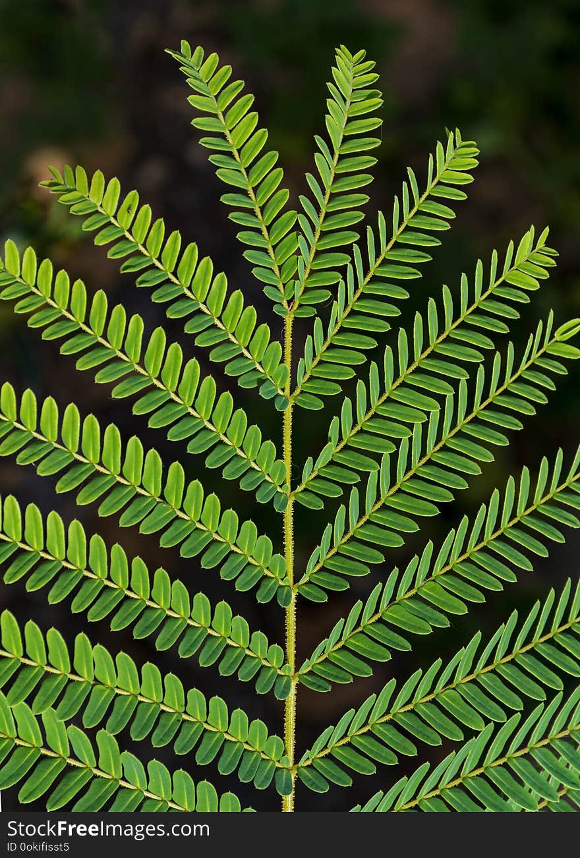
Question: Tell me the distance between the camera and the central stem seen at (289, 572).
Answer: 20.5 cm, roughly.

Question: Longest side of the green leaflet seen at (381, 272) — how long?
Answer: Best guess, 4.5 cm.

